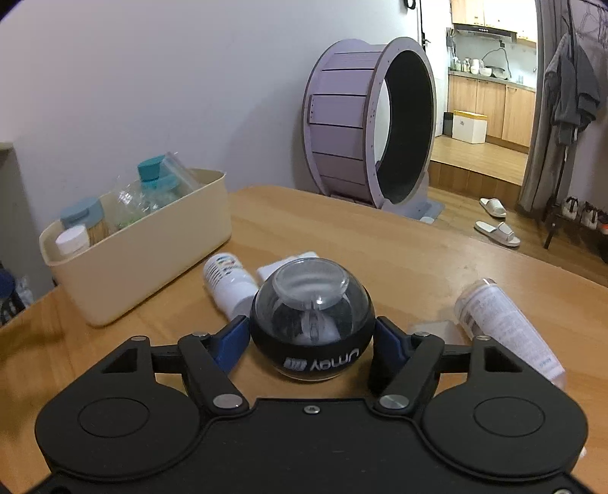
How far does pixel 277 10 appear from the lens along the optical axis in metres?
0.788

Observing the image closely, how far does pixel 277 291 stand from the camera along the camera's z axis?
12.3cm

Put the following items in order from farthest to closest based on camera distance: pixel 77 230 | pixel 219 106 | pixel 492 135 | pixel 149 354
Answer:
pixel 492 135, pixel 219 106, pixel 77 230, pixel 149 354

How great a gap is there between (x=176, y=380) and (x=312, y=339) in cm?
9.3

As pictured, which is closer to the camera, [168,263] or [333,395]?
[333,395]

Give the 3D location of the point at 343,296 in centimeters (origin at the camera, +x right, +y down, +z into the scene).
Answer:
(1.4, 1.9, 12.1)

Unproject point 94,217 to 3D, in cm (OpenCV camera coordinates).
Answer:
(-20.9, -3.4, 21.3)

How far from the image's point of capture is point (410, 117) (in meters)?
1.393

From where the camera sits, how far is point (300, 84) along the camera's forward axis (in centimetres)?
104.7

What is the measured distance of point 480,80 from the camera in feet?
7.551

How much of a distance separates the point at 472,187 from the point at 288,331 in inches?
77.40

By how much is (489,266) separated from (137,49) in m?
0.922

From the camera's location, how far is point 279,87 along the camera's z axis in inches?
38.12

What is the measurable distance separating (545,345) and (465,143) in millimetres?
2958

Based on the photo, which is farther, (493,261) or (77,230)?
(493,261)

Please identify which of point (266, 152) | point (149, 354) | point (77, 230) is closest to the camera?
point (149, 354)

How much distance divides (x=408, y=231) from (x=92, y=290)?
29.9cm

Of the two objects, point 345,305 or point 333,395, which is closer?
point 345,305

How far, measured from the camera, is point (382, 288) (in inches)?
8.63

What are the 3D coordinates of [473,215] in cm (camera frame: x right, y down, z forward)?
(94.3, -21.8, 145.0)

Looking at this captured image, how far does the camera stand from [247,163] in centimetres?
100.3

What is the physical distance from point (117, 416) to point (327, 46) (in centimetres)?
142.3

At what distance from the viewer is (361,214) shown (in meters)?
0.330
